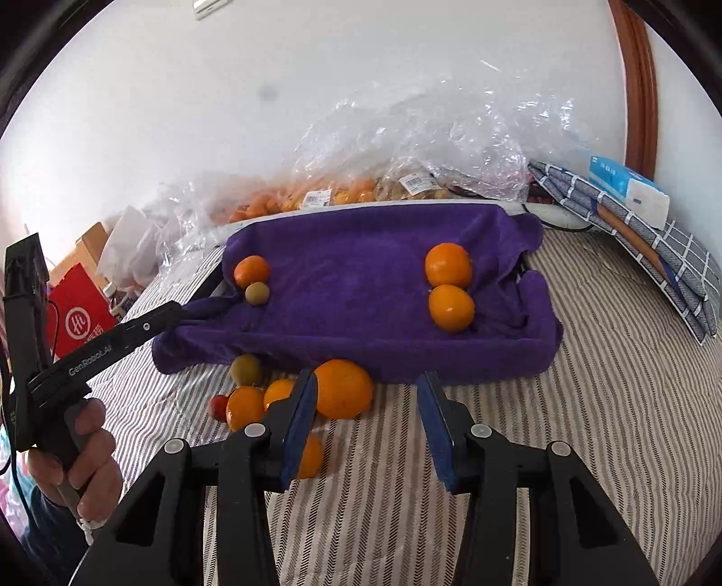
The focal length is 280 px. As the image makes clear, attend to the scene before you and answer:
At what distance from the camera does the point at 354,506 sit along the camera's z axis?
0.130m

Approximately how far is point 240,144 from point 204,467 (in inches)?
22.17

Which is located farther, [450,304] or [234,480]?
[450,304]

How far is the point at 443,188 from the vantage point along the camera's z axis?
376 millimetres

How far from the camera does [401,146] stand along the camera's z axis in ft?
1.226

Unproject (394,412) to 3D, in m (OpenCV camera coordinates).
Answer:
(0.018, 0.070, 0.173)

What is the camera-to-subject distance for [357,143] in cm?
40.0

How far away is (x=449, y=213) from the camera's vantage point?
0.298 metres

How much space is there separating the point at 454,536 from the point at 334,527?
0.222ft

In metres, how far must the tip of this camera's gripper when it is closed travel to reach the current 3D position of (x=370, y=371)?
0.052

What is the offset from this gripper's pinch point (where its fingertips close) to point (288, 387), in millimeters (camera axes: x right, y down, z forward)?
(-51, 16, 39)

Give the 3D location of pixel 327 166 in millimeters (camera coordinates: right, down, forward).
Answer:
(-66, -236, 422)

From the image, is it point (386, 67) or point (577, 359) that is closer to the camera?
point (577, 359)

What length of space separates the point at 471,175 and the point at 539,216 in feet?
0.335

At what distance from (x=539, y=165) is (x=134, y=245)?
77.1 cm

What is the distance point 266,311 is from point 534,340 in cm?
23.2

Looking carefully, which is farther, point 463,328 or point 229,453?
point 463,328

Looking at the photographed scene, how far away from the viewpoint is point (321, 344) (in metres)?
0.181

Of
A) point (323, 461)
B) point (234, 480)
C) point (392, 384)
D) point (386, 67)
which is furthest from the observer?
point (386, 67)

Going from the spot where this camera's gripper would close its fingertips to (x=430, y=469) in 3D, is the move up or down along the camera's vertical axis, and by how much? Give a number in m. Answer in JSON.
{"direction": "down", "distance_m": 0.059}

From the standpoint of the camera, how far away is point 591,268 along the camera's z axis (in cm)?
23.4

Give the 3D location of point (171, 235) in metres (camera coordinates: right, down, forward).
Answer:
(-0.316, -0.115, 0.360)

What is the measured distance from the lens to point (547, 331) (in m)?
0.155

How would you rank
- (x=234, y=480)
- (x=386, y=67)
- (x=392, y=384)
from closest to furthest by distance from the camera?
(x=234, y=480)
(x=392, y=384)
(x=386, y=67)

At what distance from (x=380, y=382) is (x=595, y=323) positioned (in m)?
0.195

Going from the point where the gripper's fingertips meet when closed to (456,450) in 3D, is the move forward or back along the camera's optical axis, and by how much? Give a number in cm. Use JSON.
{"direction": "back", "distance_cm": 6.1}

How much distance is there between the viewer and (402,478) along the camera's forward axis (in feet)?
0.457
